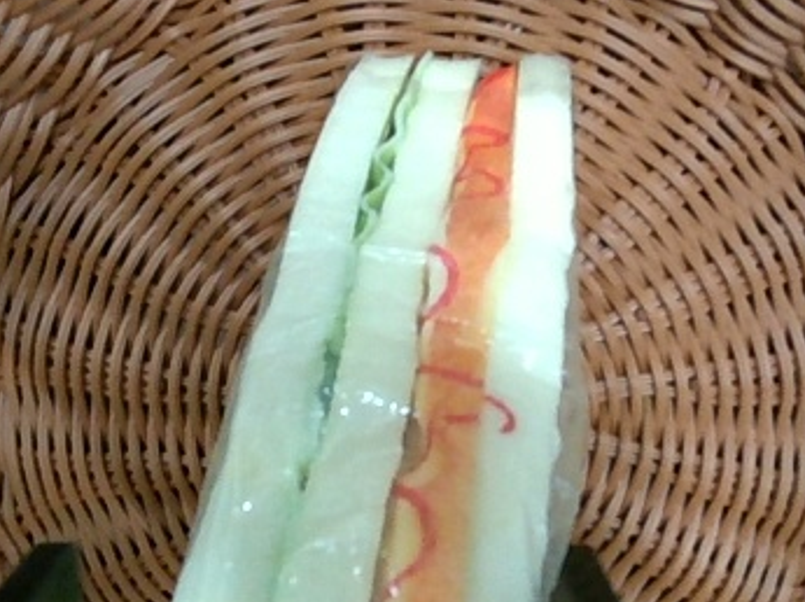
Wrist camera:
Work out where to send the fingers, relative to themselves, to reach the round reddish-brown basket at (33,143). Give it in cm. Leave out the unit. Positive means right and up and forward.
-7.3, +7.5, +6.8

